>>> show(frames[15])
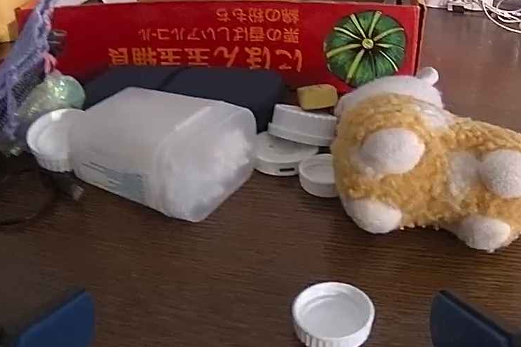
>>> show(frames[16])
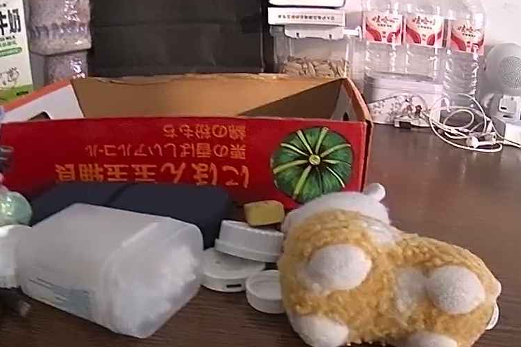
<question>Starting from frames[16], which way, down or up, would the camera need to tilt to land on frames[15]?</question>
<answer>down</answer>
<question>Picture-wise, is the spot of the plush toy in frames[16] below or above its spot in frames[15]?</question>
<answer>below</answer>
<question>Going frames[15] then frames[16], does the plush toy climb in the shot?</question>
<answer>no</answer>
